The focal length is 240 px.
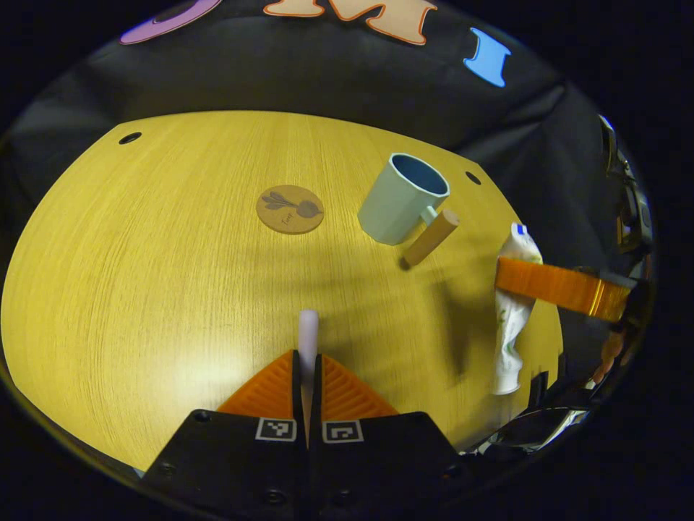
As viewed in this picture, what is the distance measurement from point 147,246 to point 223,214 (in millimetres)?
98

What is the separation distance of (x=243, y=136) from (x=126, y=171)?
0.706 ft

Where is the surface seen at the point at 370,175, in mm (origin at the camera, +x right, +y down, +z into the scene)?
(43, -160, 363)

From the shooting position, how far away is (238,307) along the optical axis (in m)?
0.187

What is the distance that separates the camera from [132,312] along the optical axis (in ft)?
0.461

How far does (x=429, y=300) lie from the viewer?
0.867 feet

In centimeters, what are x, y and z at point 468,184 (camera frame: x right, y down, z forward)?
(30.4, -20.9, 48.5)

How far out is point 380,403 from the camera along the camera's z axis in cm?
8.7

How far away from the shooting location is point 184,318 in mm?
162

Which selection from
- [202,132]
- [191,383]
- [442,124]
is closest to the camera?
[191,383]

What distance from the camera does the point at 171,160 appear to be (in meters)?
0.247

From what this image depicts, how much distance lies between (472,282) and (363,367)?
0.217 m

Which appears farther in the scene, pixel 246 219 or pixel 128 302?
pixel 246 219

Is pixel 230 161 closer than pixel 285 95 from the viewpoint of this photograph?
Yes

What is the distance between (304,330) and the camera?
0.436 ft

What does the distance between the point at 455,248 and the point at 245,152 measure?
36.6cm

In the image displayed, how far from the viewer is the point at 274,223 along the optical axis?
244 millimetres

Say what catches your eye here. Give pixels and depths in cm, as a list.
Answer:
- toothbrush (308, 334): 13.2 cm
- tabletop (137, 289): 15.3 cm
- round wooden peg handle (431, 237): 21.2 cm
